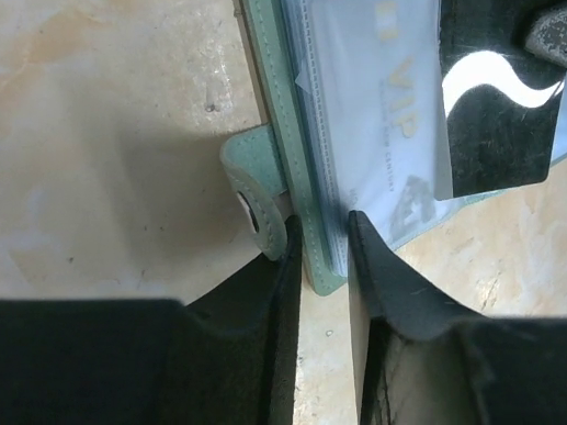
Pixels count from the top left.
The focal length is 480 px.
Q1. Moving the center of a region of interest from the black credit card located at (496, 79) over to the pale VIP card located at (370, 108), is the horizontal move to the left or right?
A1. left

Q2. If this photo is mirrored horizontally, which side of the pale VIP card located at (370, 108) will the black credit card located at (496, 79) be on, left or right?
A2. left

